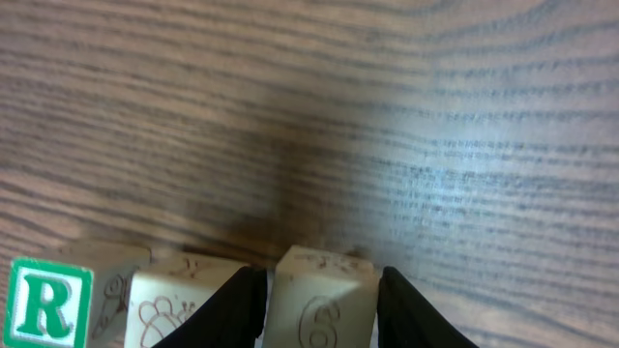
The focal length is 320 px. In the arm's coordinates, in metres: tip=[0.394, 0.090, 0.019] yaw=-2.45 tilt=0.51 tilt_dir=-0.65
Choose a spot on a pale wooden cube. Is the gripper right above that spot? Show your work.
Pale wooden cube: at (70, 283)
Where the gripper would land: (307, 285)
Error right in the picture: about -0.075 m
Error up in the picture: about -0.001 m
Picture right, in the arm's axes = (cos(yaw), sin(yaw)) = (cos(-2.45), sin(-2.45)) = (-0.770, -0.638)
Picture up, in the arm's axes = (-sin(yaw), cos(yaw)) = (0.638, -0.770)
Move = error right * picture right + error up * picture up = -0.075 * (-0.770, -0.638) + (-0.001) * (0.638, -0.770) = (0.057, 0.049) m
Target = tip + move = (0.394, 0.090) + (0.057, 0.049) = (0.451, 0.139) m
Length of the move = sqrt(0.057^2 + 0.049^2) = 0.075 m
Lined up (within 0.02 m)? 0.075 >= 0.02, so no
